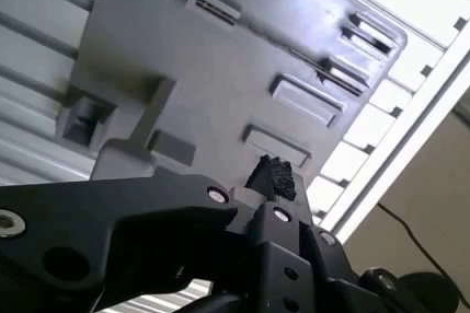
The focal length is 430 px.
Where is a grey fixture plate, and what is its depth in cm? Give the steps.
Position in the image: (275, 55)
Edges: (89, 20), (369, 97)
Span in the image = √((369 - 89)² + (97 - 20)²) = 290 px
True span ≈ 22.0 cm
Distance from the camera = focal length × true span / span in the image = 430 × 22.0 / 290 = 32.6 cm
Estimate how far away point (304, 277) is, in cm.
9.4
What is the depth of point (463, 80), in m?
0.350
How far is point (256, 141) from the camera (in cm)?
36.0
